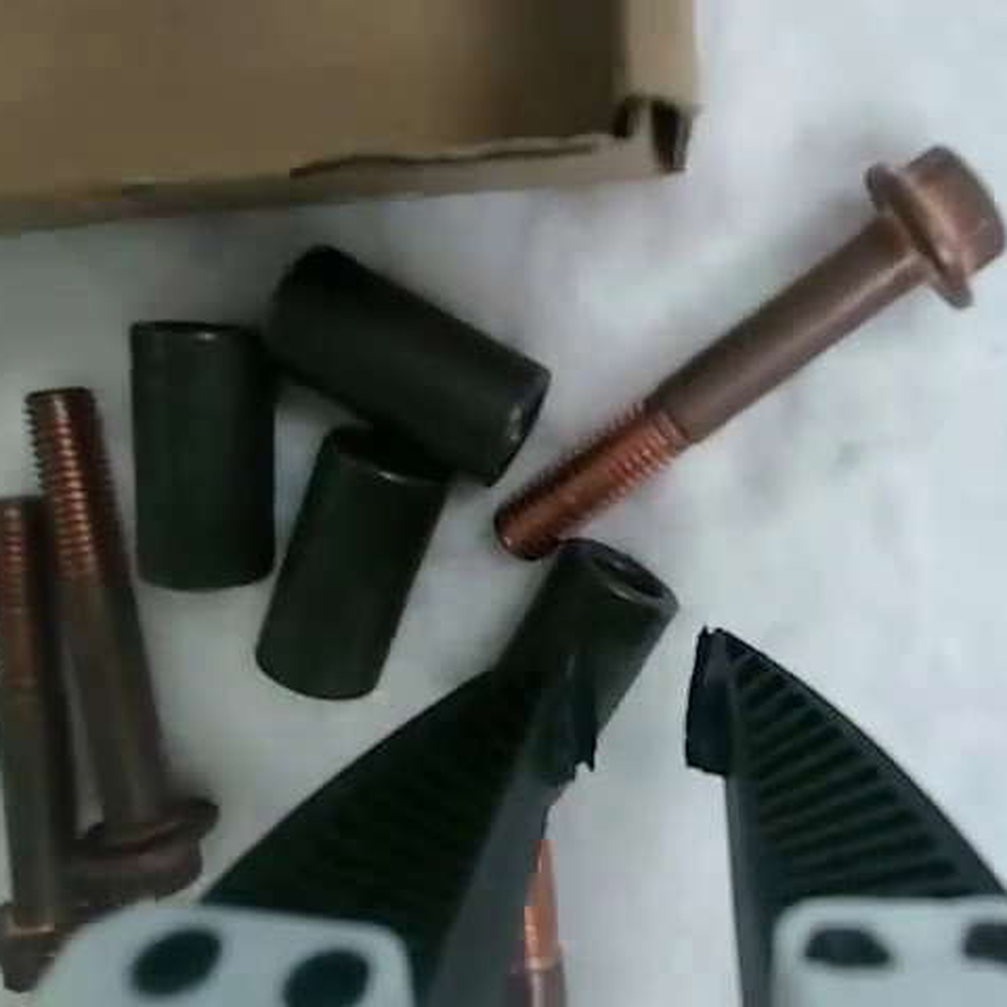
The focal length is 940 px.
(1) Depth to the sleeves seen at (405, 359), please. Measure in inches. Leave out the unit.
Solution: 4.8
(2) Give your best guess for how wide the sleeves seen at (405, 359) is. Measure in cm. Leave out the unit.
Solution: 1.7
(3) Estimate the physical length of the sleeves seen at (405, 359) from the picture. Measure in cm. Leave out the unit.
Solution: 3.6
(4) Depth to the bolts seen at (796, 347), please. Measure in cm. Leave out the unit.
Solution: 12.3
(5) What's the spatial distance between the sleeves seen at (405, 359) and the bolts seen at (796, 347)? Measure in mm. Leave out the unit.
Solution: 50
